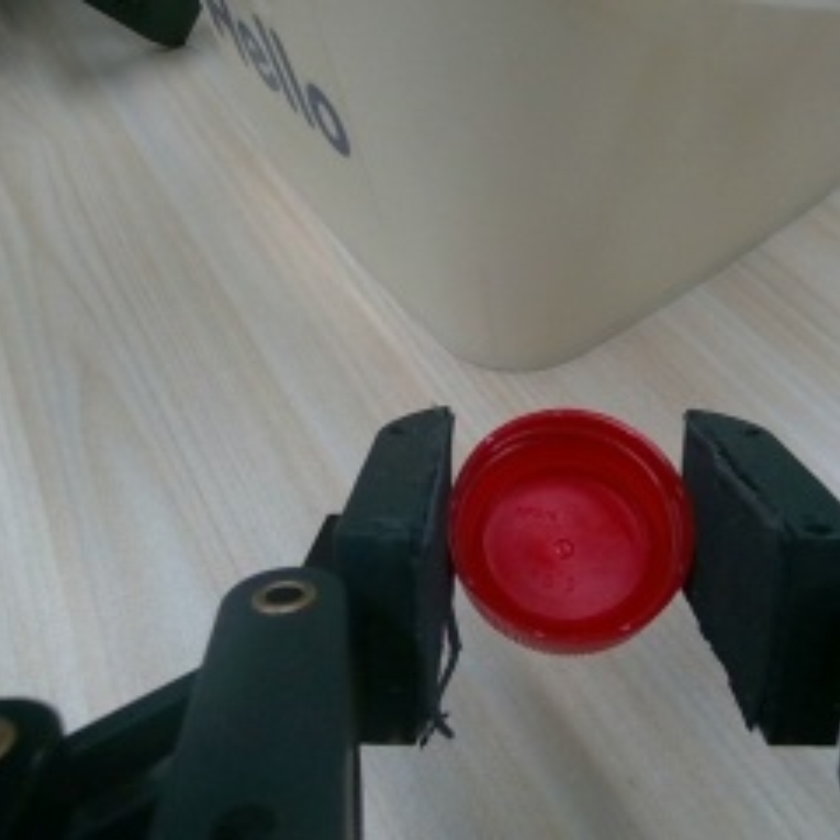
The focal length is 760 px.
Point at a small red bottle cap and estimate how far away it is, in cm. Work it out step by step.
Pixel: (572, 523)
Endpoints: (572, 411), (572, 652)
Apparent size = 652 - 411 = 241 px
Real size ≈ 2.7 cm
Distance from the camera = focal length · real size / apparent size = 760 · 2.7 / 241 = 8.5 cm
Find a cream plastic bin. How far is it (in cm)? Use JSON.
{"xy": [547, 152], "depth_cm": 12.7}
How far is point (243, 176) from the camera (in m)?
0.227
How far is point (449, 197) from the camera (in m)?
0.139
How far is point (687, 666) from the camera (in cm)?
14.3
